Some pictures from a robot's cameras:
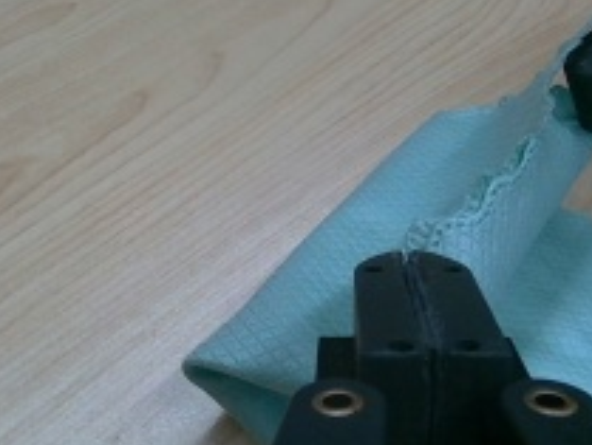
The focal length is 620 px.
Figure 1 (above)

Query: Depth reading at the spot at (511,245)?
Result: I'd say 4.6 inches.
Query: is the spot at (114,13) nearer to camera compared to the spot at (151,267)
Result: nope
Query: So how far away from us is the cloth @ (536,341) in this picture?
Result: It's 6.4 inches away.
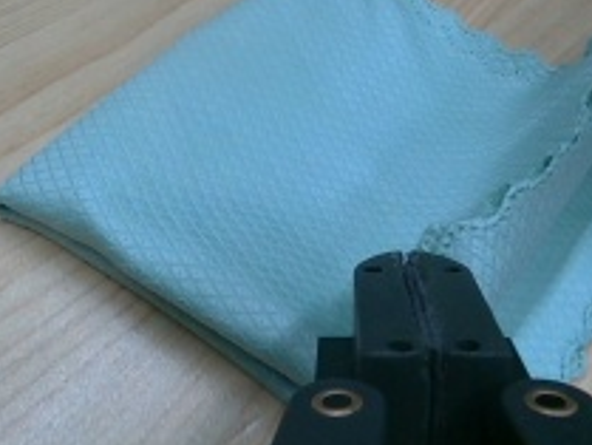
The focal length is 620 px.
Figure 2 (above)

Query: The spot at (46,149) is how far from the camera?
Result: It's about 4.7 inches away.
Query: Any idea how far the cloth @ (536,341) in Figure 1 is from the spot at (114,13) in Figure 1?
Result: ~7.7 inches
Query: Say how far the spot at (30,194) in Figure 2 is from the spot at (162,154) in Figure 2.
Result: Looks like 1.0 inches.
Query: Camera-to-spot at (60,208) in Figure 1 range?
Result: Looks like 7.3 inches.
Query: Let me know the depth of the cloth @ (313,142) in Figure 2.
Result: The camera is 5.7 inches from the cloth @ (313,142) in Figure 2.
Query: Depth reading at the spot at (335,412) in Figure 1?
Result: About 2.6 inches.
